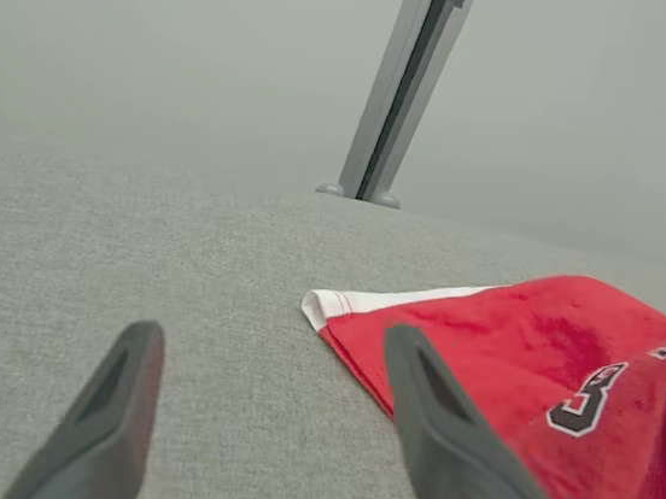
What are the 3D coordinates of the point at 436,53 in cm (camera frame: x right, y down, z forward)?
(11.4, -21.6, 68.5)

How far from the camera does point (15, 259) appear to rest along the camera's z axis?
26.0 centimetres

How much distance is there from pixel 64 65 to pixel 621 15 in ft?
1.99

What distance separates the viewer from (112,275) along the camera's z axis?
0.27 m

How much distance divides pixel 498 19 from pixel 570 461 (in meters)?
0.59

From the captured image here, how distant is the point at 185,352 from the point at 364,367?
0.254ft

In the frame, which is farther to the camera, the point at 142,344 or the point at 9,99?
the point at 9,99

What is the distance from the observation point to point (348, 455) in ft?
0.72

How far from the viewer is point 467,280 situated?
0.36 meters

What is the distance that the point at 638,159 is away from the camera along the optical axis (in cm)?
79.3

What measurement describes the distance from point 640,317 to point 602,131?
1.728 feet

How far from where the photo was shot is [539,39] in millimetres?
691

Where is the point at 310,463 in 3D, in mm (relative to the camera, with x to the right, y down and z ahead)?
(-8, 79, 213)

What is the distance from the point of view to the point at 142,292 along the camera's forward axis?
26.5cm

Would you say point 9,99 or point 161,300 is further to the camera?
point 9,99

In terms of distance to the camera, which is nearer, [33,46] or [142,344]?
[142,344]

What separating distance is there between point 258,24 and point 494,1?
0.824 feet

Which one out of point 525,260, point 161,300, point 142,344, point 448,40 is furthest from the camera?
point 448,40

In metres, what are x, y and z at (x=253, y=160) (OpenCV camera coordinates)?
(-0.093, -0.104, 0.707)

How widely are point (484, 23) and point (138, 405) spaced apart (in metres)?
0.68

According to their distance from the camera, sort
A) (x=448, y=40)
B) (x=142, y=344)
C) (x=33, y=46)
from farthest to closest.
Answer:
(x=448, y=40) → (x=33, y=46) → (x=142, y=344)

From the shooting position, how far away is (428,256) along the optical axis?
380mm

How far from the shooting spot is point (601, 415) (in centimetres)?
18.6
